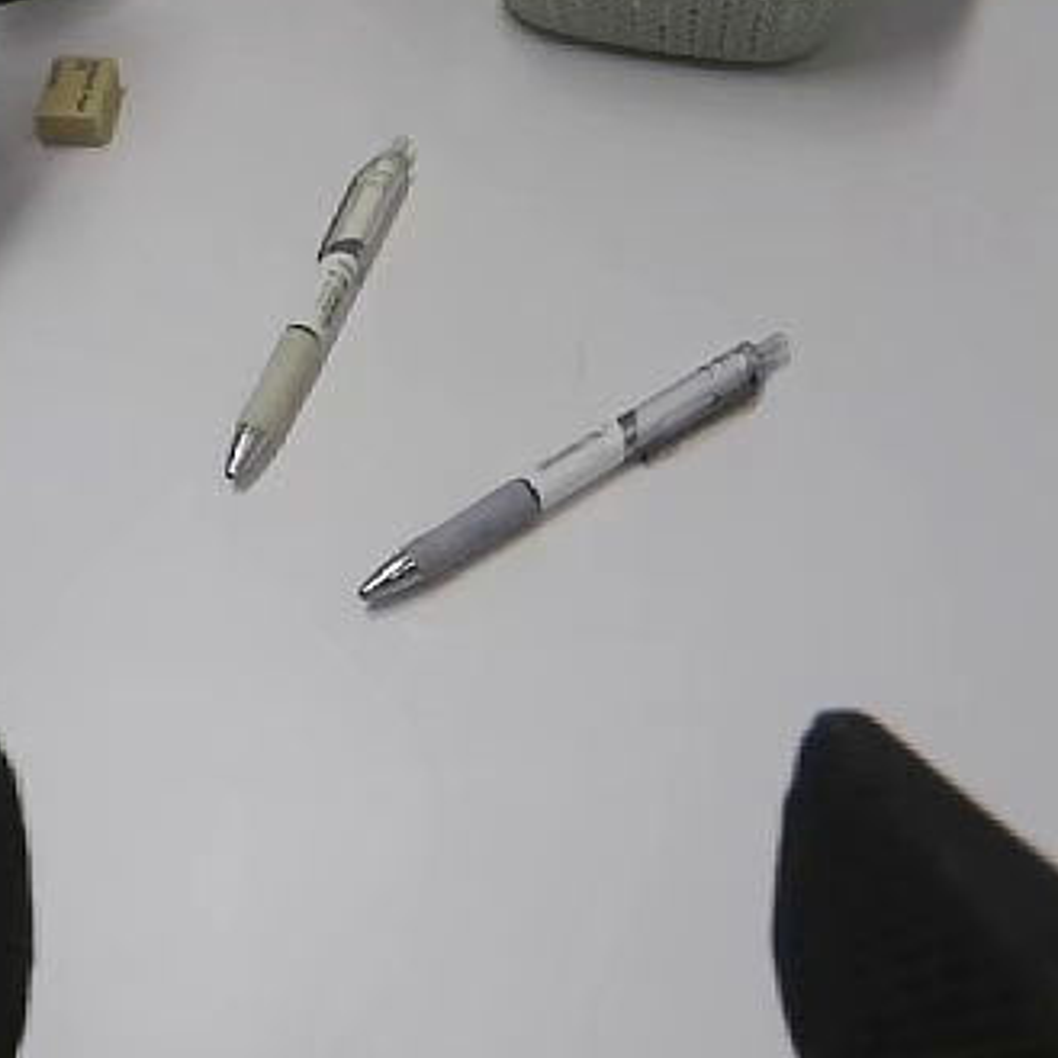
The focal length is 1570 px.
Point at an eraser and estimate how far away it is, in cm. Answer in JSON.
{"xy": [85, 91], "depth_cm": 51.3}
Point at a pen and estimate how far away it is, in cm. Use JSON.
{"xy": [728, 381], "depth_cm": 43.0}
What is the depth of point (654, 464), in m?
0.423
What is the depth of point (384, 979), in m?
0.339
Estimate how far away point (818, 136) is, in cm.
50.3
